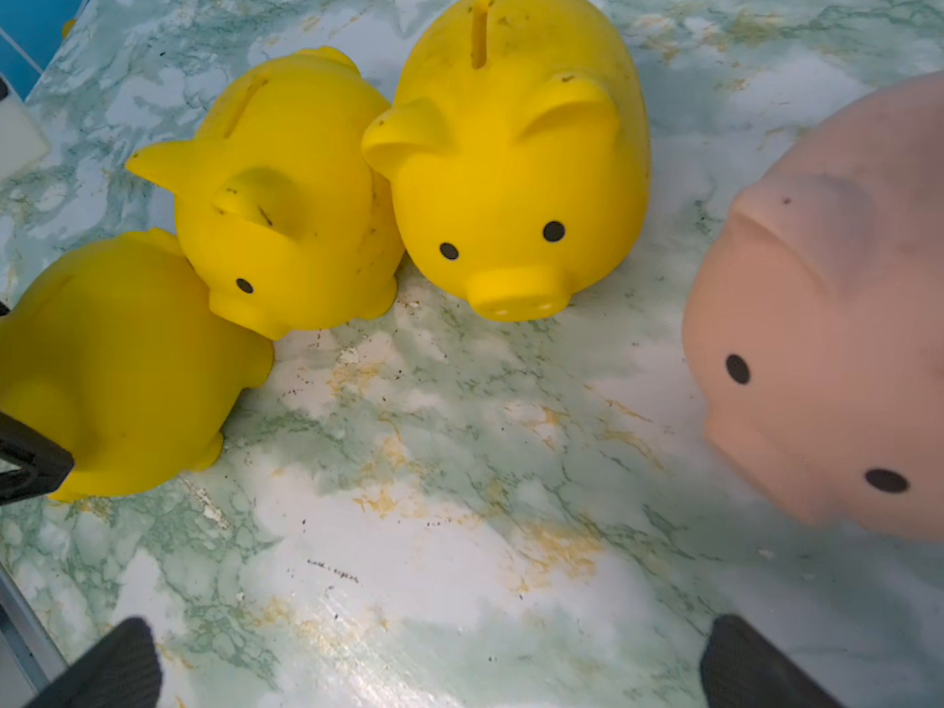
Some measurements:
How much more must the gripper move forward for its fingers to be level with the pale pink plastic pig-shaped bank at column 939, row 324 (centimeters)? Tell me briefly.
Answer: 3.9 cm forward.
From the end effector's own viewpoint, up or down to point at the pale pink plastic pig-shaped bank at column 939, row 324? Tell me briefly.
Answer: Up from the camera's view.
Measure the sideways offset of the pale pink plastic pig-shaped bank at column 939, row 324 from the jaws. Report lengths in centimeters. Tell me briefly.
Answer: Around 10.4 cm to the right.
